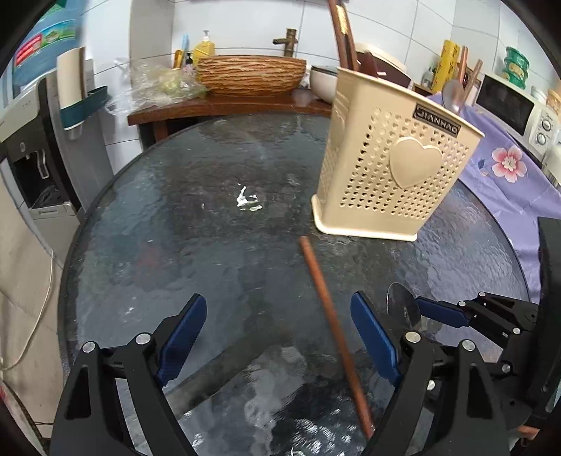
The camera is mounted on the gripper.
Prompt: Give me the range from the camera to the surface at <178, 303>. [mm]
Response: That's 155 mm.

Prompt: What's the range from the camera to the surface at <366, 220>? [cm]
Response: 21.0 cm from the camera.

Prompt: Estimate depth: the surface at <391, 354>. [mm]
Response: Depth: 65 mm.

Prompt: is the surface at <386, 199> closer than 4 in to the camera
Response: no

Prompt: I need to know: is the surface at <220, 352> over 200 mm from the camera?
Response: no

